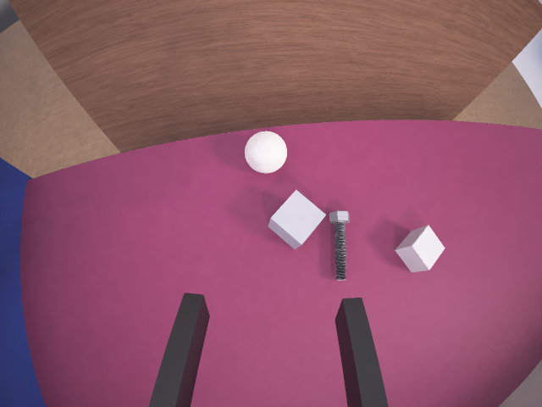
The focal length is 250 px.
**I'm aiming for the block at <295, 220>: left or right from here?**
right

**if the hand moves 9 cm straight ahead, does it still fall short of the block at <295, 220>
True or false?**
true

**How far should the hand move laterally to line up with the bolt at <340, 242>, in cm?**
8.4 right

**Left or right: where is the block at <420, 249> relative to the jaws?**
right

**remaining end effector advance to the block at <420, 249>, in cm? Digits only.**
14.8

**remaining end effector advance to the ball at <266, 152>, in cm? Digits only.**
21.7

